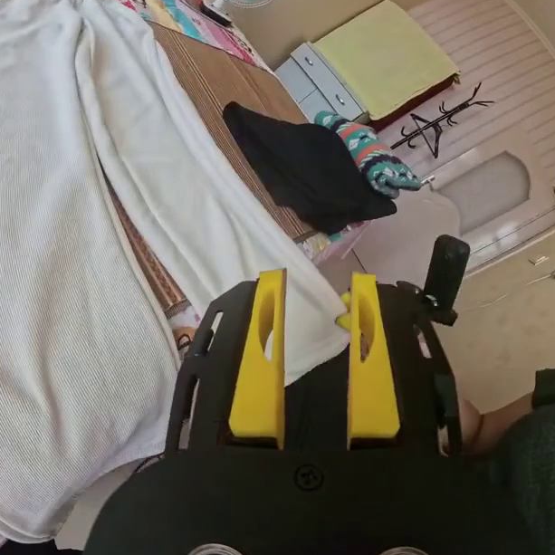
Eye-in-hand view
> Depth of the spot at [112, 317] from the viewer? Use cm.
The camera is 21.6 cm from the spot at [112, 317].
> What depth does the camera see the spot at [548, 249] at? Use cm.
Looks like 102.1 cm.
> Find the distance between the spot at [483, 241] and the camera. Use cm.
Somewhere near 214.6 cm.
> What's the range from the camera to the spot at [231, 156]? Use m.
0.578 m or so.
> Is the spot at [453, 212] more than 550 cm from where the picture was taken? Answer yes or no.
no
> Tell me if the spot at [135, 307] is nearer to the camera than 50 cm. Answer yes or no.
yes
